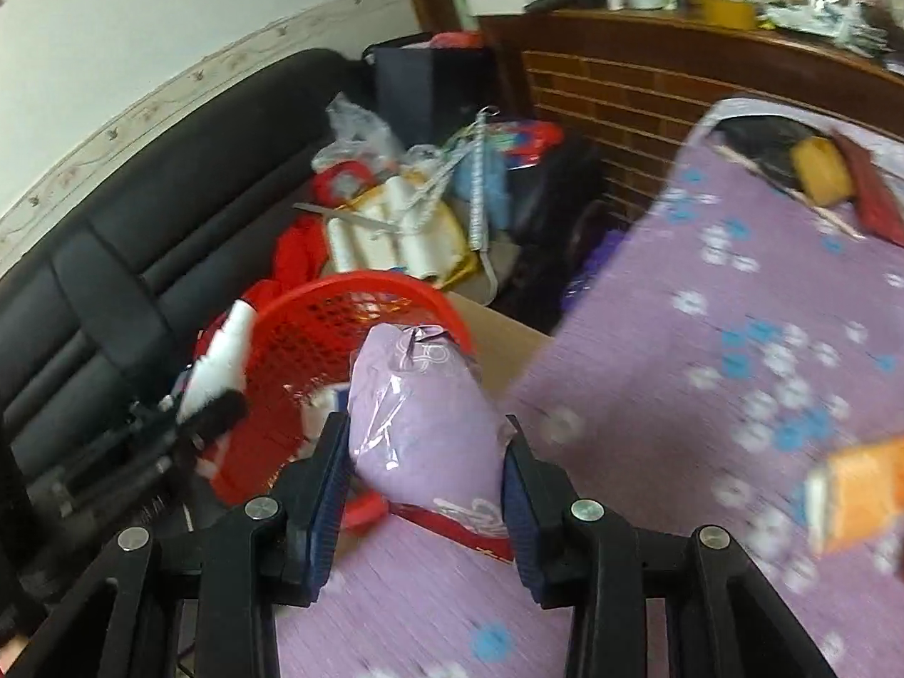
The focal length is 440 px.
(1) Whats the length of the crumpled lilac foil bag at column 427, row 409
Solution: Approximately 5.7 centimetres.
(2) Distance from camera: which is greater, the crumpled lilac foil bag at column 427, row 409 or the table at column 745, row 391?
Solution: Farther: the table
(3) What gripper opening do I need for the crumpled lilac foil bag at column 427, row 409?
Solution: Roughly 4.0 centimetres.
(4) In the actual world, the crumpled lilac foil bag at column 427, row 409 is how far from the table at column 745, row 391?
Solution: approx 23.4 centimetres
